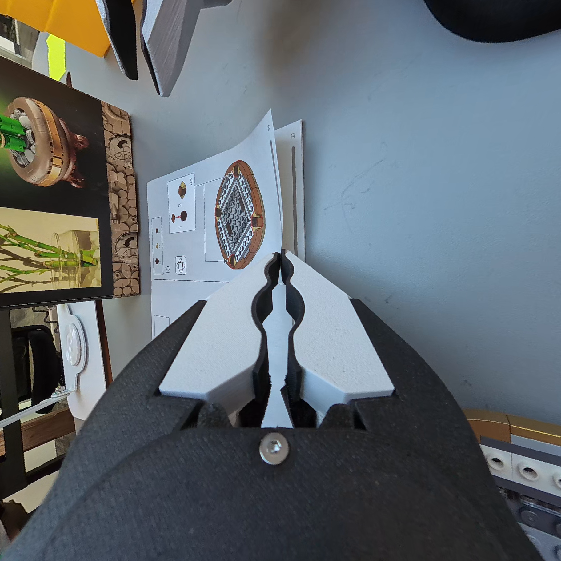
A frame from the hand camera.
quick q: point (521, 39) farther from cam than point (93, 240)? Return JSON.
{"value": false}
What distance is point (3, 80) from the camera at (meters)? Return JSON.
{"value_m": 0.185}
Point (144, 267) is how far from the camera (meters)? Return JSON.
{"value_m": 0.257}
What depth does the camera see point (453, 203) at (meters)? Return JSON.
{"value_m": 0.104}
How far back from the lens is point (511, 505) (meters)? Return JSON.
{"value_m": 0.087}
